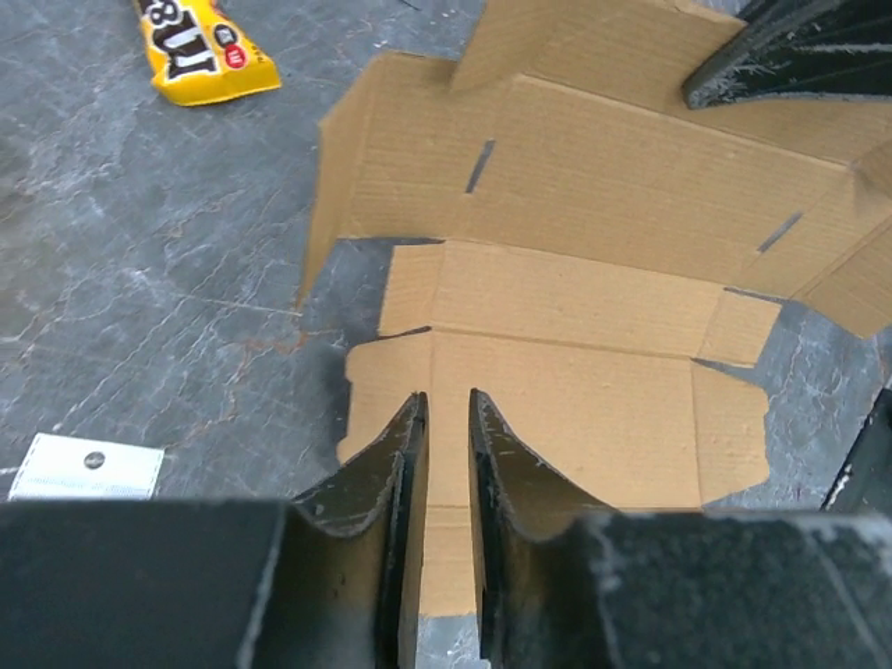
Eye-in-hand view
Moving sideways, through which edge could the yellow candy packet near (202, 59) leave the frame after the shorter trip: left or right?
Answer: left
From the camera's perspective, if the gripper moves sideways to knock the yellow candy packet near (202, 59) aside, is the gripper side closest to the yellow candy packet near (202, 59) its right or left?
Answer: left
